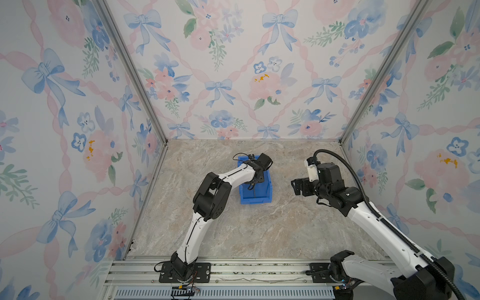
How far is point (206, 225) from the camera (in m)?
0.618
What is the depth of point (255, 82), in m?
0.962
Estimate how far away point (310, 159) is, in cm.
70.4
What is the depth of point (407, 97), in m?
0.780
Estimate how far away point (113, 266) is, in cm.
78.1
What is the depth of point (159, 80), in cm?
94.6
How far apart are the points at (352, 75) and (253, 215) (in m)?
0.845
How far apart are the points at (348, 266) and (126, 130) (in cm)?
104.7
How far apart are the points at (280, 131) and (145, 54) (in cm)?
83.1
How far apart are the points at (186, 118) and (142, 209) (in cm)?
56.9
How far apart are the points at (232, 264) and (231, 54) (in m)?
0.930
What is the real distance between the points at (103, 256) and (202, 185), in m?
0.522
